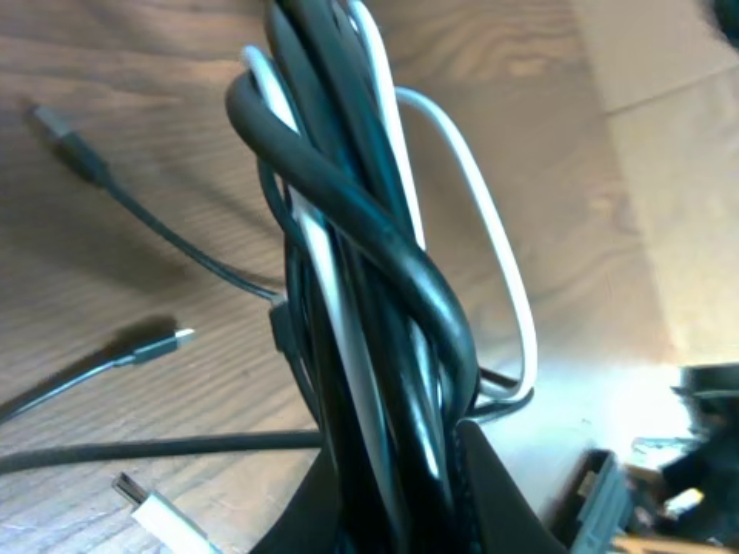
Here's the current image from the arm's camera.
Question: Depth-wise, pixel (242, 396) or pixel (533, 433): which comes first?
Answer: Looking at pixel (242, 396) and pixel (533, 433), the camera sits closer to pixel (242, 396).

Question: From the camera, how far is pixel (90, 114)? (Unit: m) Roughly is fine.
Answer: The depth at pixel (90, 114) is 0.22 meters.

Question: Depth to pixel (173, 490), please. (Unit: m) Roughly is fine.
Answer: Pixel (173, 490) sits 0.22 meters from the camera.

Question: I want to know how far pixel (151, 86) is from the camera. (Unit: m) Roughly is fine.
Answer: The distance between the camera and pixel (151, 86) comes out to 0.24 meters.

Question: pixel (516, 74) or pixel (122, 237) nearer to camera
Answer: Looking at pixel (516, 74) and pixel (122, 237), the camera sits closer to pixel (122, 237).

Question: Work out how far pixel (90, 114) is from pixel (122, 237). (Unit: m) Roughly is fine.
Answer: As the crow flies, pixel (90, 114) to pixel (122, 237) is 0.05 meters.

